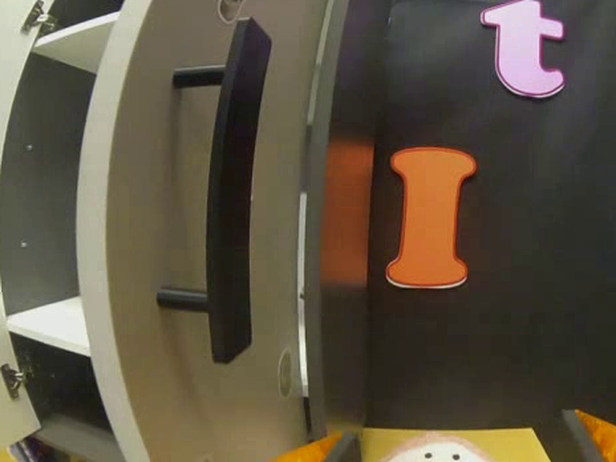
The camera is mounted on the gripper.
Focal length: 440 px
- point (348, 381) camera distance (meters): 0.544
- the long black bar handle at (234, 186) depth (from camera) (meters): 0.160
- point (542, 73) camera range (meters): 0.776
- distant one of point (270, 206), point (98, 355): point (270, 206)
